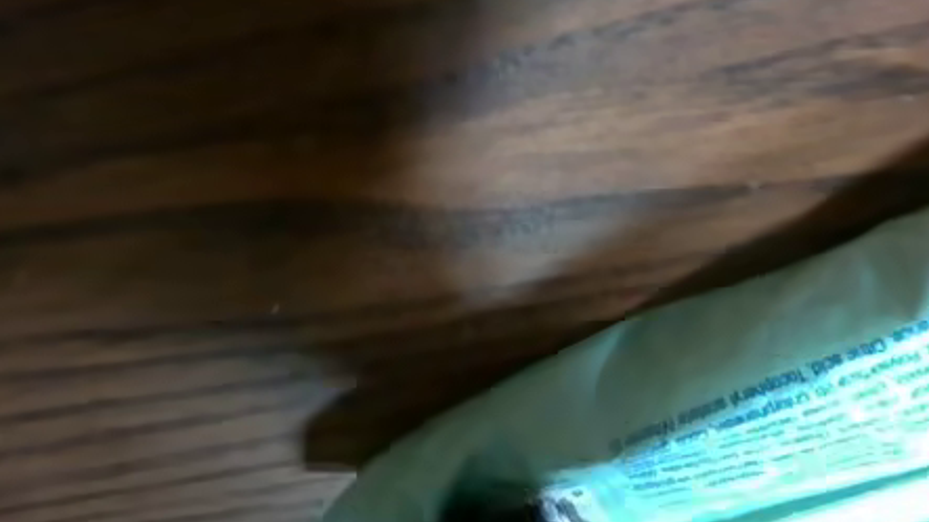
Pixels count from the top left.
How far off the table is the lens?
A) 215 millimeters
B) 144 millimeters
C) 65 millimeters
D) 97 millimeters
C)
